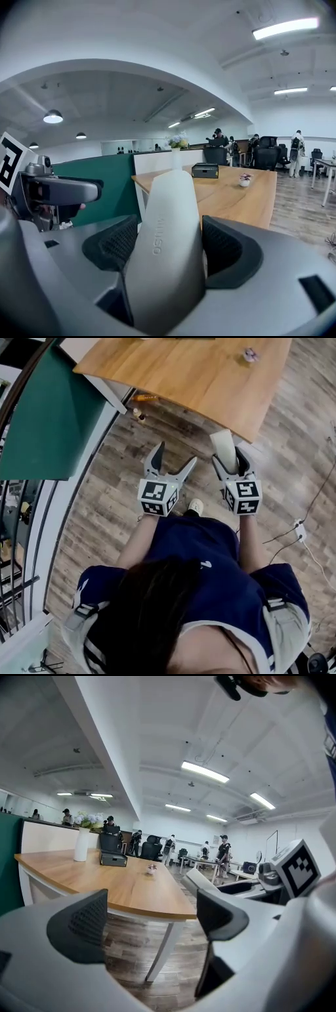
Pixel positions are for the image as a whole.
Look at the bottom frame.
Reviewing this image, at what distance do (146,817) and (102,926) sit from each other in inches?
217.20

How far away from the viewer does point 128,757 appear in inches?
66.59

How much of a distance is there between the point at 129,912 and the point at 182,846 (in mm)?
5313

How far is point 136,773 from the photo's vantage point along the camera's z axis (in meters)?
2.619

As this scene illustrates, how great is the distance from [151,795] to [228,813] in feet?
14.333

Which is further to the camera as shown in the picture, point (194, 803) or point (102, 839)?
point (194, 803)

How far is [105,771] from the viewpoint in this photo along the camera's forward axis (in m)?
2.691

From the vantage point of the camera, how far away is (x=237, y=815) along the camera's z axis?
4.796 m

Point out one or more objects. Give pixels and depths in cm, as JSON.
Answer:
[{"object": "white vase", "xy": [81, 845], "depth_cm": 50.9}, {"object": "small flower pot", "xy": [150, 870], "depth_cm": 68.0}, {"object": "black box", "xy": [113, 859], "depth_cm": 64.4}]

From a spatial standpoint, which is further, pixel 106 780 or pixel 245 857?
pixel 245 857

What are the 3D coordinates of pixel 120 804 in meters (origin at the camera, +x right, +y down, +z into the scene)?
(-2.555, -2.166, 4.801)

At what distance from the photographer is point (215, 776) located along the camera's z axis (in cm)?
205.1

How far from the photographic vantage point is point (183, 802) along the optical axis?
489.5 centimetres

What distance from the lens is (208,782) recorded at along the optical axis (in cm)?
318.6

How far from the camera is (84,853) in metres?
0.532

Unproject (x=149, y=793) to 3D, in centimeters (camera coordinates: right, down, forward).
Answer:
(-84.8, -245.8, 438.7)

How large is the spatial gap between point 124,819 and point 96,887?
17.280ft

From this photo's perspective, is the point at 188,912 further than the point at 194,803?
No
